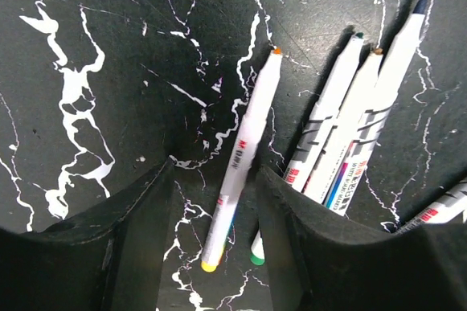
How far are the gripper fingertips from the white pen at pixel [253, 122] in meters?
=> 0.032 m
